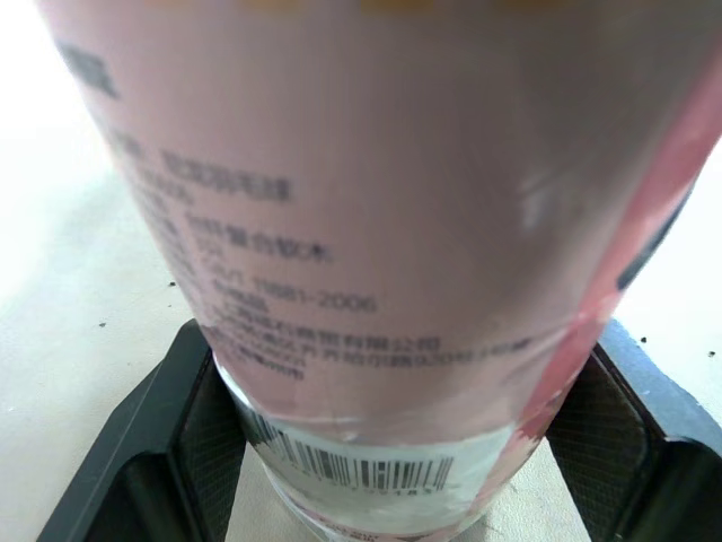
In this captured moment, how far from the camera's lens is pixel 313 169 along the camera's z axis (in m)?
0.041

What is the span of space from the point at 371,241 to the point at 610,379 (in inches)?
1.72

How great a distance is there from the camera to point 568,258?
0.161 ft

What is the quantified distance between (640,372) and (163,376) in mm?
70

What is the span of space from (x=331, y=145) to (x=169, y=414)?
0.044 m

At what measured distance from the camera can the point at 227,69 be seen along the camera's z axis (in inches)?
1.46

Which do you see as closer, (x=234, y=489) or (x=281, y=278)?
(x=281, y=278)

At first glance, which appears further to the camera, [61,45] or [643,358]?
[643,358]

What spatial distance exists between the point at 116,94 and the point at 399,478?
5.6 centimetres

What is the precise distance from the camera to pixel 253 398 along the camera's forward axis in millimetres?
60

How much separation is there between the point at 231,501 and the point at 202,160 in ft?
0.189

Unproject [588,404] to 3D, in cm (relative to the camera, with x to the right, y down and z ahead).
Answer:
(3.5, 2.1, 6.8)

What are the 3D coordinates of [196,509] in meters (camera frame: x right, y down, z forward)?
(-0.024, 0.034, 0.062)

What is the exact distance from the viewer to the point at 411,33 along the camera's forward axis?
0.108ft

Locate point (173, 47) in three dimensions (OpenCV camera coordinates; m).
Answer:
(-0.016, -0.019, 0.038)

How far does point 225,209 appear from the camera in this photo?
0.046 meters

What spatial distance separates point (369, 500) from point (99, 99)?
61mm

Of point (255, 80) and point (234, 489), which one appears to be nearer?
point (255, 80)

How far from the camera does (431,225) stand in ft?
0.142

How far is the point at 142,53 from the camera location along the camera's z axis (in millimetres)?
39

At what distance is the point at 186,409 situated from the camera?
2.38 inches
